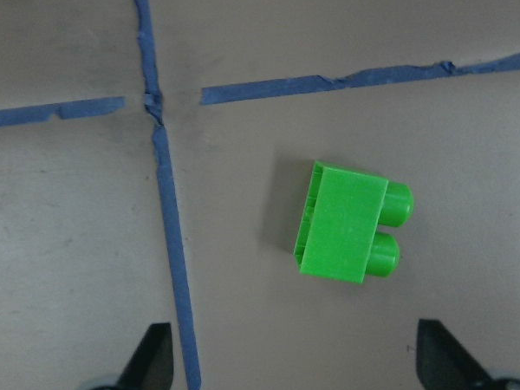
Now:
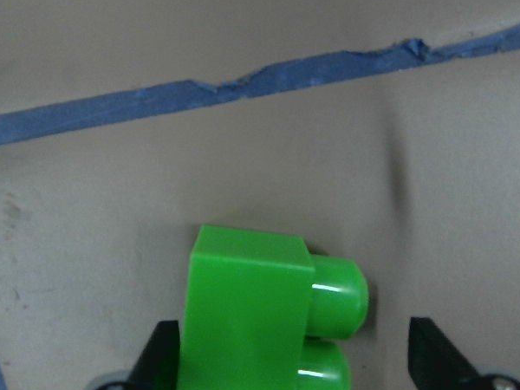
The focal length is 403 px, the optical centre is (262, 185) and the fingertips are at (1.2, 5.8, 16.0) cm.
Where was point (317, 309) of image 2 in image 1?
[385, 207]
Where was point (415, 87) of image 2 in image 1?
[445, 88]
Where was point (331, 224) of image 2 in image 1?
[391, 165]
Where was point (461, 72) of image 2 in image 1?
[472, 82]
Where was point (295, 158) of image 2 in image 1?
[374, 124]
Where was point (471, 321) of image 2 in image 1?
[469, 231]
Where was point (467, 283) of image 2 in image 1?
[468, 208]
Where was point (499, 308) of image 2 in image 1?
[486, 226]
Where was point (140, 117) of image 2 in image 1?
[288, 94]
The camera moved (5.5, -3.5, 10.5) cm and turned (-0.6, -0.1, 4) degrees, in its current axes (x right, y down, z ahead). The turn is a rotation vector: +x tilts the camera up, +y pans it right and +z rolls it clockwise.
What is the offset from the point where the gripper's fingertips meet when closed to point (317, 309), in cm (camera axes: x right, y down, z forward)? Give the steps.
Match in image 1: (385, 207)
Lens distortion: small
Without the rotation = (385, 207) rotated by (0.6, 0.1, -4) degrees = (387, 194)
Shift in y = 194 - 309 = -115 px
Pixels from centre = 194 - 185 = 9 px
Depth = (focal length · move down - pixels from centre · move ahead) / shift = (403 · (-3.5) - 9 · 10.5) / (-115) = (-1410.5 - 94.5) / (-115) = -1505 / (-115) = 13.1 cm
Right of the camera = (x - centre x) · depth / focal length = (317 - 262) · 13.1 / 403 = 1.8 cm
Down from the camera = (y - centre y) · depth / focal length = (309 - 185) · 13.1 / 403 = 4.0 cm
From the fingertips = (right, down, depth) - fingertips = (1.8, 4.0, 13.1) - (1.2, 5.8, 16.0) = (0.6, -1.8, -2.9) cm
Between the fingers? no
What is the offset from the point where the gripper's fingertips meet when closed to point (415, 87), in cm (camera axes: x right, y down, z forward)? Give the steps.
Match in image 1: (445, 88)
Lens distortion: small
Without the rotation = (445, 88) rotated by (0.6, 0.1, -4) degrees = (439, 71)
Shift in x = 439 - 415 = 24 px
Pixels from centre = 439 - 262 = 177 px
Depth = (focal length · move right - pixels from centre · move ahead) / shift = (403 · 5.5 - 177 · 10.5) / 24 = (2216.5 - 1858.5) / 24 = 358 / 24 = 14.9 cm
Right of the camera = (x - centre x) · depth / focal length = (415 - 262) · 14.9 / 403 = 5.7 cm
Down from the camera = (y - centre y) · depth / focal length = (87 - 185) · 14.9 / 403 = -3.6 cm
From the fingertips = (right, down, depth) - fingertips = (5.7, -3.6, 14.9) - (1.2, 5.8, 16.0) = (4.5, -9.4, -1.1) cm
Between the fingers? no
